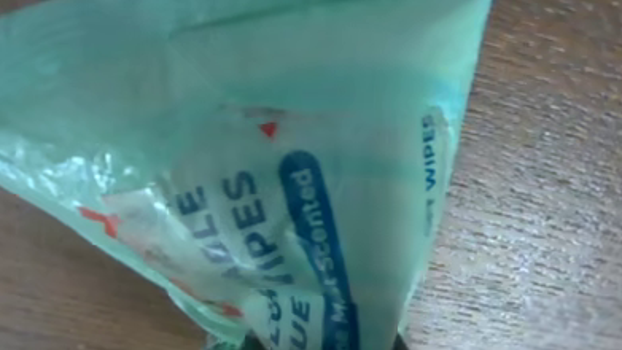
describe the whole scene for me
A translucent green plastic packet fills much of the view, narrowing toward the bottom edge. Dark blue lettering including the word "WIPES" and a few red marks show on it. Underneath is a brown surface with a wood-like grain.
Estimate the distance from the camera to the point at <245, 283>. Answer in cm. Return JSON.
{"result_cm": 8.6}
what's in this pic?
A crumpled, translucent green plastic packet with wipes labelling, on a brown wood-grain surface.
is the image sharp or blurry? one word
Blurry
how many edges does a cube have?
A cube has 12 edges.
